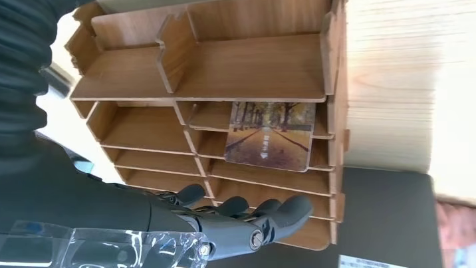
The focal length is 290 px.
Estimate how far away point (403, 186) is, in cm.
36.2
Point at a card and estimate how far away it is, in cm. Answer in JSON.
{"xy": [270, 132], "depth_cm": 19.7}
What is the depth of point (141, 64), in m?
0.235
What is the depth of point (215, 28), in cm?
22.1
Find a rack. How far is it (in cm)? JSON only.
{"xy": [174, 61], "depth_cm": 20.4}
